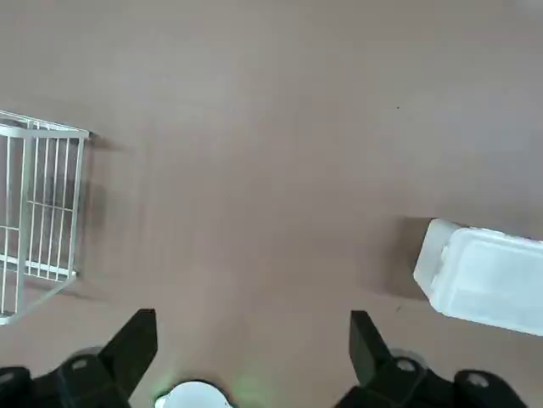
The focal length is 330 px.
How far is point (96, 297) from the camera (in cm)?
70.3
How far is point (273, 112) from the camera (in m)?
0.606
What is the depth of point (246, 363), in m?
0.718
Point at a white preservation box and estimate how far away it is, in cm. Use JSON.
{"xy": [479, 275], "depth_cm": 51.2}
